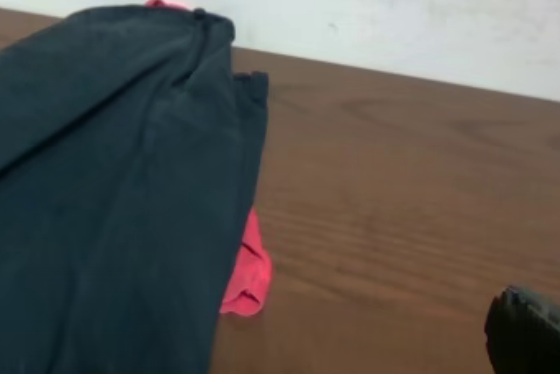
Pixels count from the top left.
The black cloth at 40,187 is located 25.0 cm from the end effector's fingertips.
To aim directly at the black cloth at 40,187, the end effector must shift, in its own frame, down.
